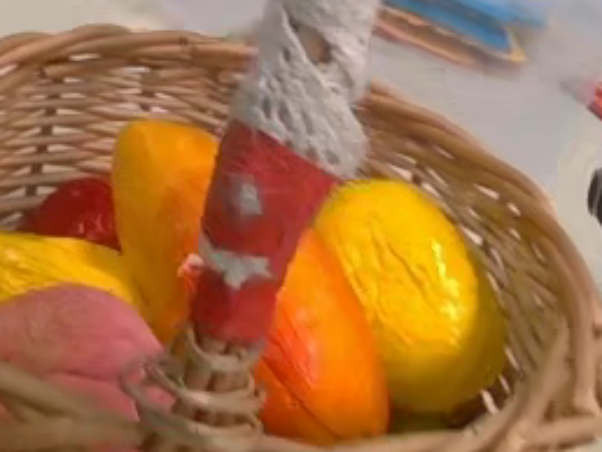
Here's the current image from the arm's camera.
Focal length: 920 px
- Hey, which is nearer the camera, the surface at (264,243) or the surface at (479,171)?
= surface at (264,243)
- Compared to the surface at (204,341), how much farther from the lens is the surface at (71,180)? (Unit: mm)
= 168
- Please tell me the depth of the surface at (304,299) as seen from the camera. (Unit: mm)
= 233
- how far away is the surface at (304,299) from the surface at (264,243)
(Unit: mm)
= 108
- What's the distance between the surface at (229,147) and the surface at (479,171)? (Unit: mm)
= 186
